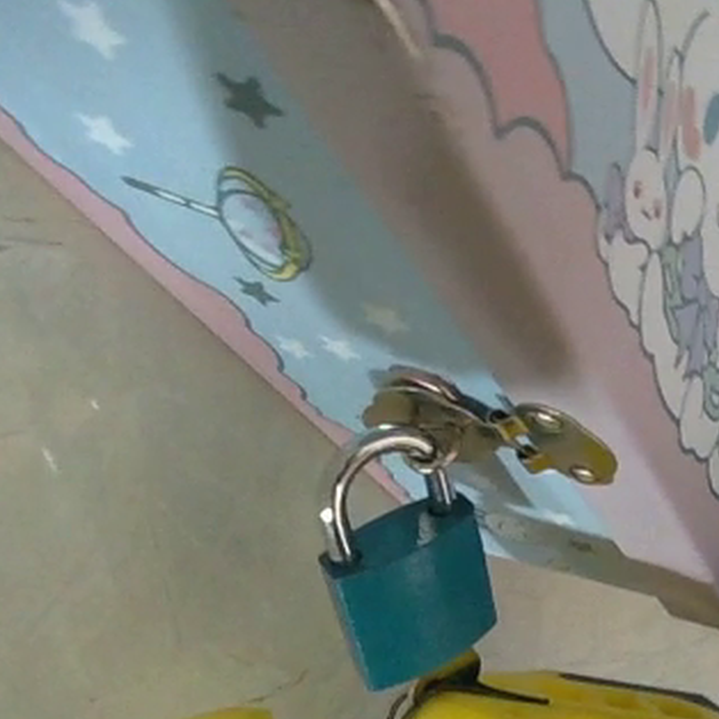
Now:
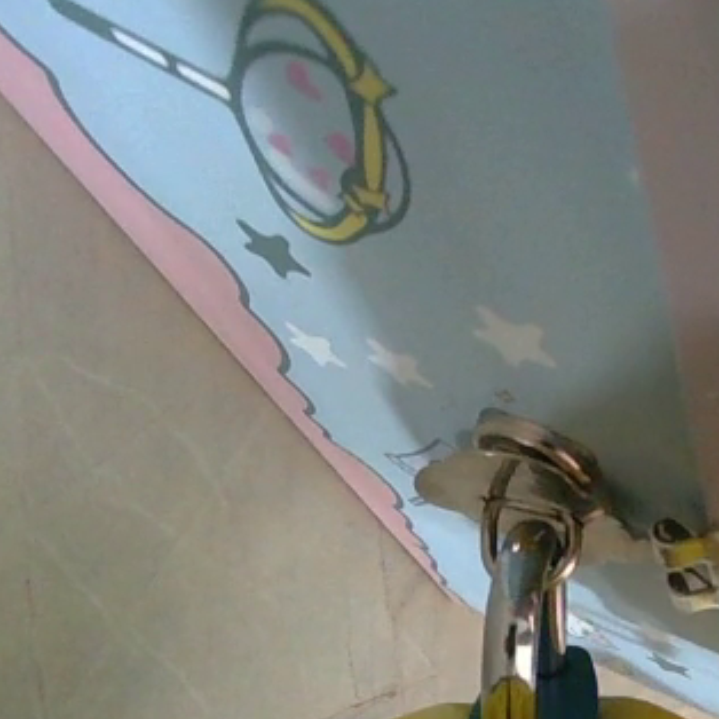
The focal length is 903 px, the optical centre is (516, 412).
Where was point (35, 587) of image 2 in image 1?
[157, 530]
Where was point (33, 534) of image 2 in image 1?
[152, 497]
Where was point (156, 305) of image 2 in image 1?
[206, 349]
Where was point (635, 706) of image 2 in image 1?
moved
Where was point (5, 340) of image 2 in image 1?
[123, 380]
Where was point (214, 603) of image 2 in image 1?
[270, 542]
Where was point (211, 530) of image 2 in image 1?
[261, 491]
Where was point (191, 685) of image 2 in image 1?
[263, 599]
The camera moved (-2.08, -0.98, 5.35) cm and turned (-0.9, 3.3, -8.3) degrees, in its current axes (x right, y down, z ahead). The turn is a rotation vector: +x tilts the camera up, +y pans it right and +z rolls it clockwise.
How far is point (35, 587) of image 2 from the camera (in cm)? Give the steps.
Match in image 1: (157, 530)
Lens distortion: small
Without the rotation = (157, 530) rotated by (0.9, -3.3, 8.3) degrees = (83, 460)
Shift in y = 460 − 587 = -127 px
Pixels from centre = 460 − 412 = 48 px
Depth = (focal length × move down − pixels from centre × move ahead) ÷ shift = (903 × (-0.98) − 48 × 5.35) ÷ (-127) = (-884.94 − 256.8) ÷ (-127) = -1141.74 ÷ (-127) = 9.0 cm
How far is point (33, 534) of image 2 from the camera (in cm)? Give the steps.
Match in image 1: (152, 497)
Lens distortion: small
Without the rotation = (152, 497) rotated by (0.9, -3.3, 8.3) degrees = (83, 426)
Shift in y = 426 − 534 = -108 px
Pixels from centre = 426 − 412 = 14 px
Depth = (focal length × move down − pixels from centre × move ahead) ÷ shift = (903 × (-0.98) − 14 × 5.35) ÷ (-108) = (-884.94 − 74.9) ÷ (-108) = -959.84 ÷ (-108) = 8.9 cm
